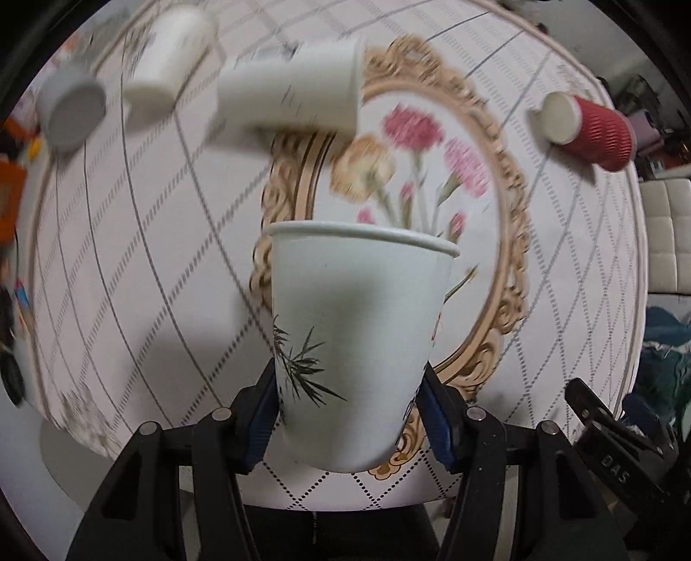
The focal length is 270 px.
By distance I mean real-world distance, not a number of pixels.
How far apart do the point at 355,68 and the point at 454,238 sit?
135 mm

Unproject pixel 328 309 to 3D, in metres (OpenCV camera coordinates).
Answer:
(-0.005, 0.005, 0.071)

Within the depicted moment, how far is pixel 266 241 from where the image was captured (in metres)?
0.17

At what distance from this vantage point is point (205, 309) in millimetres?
165

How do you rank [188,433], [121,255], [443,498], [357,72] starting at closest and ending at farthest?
[188,433] → [357,72] → [121,255] → [443,498]

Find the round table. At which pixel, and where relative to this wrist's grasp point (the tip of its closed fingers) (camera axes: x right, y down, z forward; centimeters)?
(143, 268), offset (-15.5, -5.3, 2.7)

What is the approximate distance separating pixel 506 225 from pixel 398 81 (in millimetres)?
155

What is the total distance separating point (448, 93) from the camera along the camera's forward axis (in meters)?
0.18

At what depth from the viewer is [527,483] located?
48 millimetres

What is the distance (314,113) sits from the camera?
128 mm

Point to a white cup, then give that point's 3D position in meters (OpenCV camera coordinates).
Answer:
(293, 92), at (-0.030, -0.112, 0.115)

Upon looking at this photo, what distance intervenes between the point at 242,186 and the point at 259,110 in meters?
0.06

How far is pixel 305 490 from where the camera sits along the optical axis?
17.7 cm

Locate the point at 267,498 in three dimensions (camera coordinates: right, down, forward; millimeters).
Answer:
(-70, 181, 173)

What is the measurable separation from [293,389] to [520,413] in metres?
0.24

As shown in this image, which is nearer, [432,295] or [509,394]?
[432,295]

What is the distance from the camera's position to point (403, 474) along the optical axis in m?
0.19

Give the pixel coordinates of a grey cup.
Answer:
(71, 108)

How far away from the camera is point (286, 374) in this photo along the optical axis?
0.276ft

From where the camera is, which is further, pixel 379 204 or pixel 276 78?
pixel 379 204
